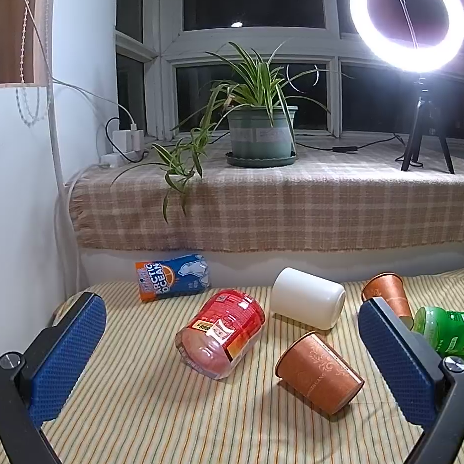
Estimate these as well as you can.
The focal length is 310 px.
In a horizontally flipped copy of this image, which side of the tripod near (x=427, y=113) would the potted plant near (x=253, y=104) be on, left or right? Answer: right
Would choosing the white cup near (x=308, y=299) be an error if the request was for whichever of the white cup near (x=308, y=299) and the tripod near (x=427, y=113) is further right in the image? Answer: yes
With the least rotation, the arm should get the white cup near (x=308, y=299) off the edge of the image. Should the camera yaw right or left? Answer: left
